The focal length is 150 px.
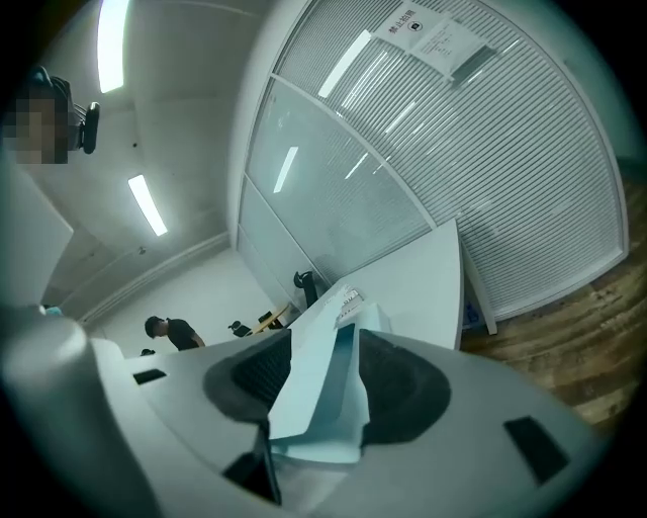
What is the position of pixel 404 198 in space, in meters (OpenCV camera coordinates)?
(0.451, -0.314, 0.740)

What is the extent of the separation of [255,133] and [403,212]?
62.07 inches

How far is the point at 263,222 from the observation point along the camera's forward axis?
1882 millimetres

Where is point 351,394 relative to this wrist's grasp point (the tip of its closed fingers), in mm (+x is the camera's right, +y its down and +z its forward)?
(46, 129, 53)

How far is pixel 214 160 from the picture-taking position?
1.840m

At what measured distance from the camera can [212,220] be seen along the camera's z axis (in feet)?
9.316

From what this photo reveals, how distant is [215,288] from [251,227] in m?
1.870

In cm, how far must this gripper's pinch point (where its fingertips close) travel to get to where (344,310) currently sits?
51.2

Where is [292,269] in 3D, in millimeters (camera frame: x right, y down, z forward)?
(-374, 167, 1932)

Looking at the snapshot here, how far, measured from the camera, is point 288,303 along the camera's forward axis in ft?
8.562

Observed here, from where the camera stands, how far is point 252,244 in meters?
2.486

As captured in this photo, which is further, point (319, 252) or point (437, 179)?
point (319, 252)

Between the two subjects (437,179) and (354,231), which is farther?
(354,231)

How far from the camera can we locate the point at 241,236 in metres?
2.728

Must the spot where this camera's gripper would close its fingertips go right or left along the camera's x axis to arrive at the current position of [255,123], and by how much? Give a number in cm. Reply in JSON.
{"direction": "left", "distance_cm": 64.0}

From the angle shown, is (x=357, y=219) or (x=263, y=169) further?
(x=263, y=169)

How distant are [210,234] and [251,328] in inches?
91.10

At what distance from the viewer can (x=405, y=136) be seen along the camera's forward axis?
1.907ft

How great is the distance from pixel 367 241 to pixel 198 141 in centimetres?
248.7

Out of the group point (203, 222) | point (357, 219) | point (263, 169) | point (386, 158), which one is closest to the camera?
point (386, 158)

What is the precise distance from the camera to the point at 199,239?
113.72 inches

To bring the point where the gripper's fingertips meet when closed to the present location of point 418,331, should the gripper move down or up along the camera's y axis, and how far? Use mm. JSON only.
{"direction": "down", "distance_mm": 92}

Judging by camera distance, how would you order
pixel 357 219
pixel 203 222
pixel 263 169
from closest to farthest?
pixel 357 219 → pixel 263 169 → pixel 203 222

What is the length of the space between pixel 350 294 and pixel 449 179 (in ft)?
2.363

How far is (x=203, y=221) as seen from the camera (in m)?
2.658

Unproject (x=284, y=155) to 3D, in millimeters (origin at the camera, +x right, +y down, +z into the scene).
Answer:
(-316, -861, 1139)

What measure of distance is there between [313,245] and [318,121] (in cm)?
99.7
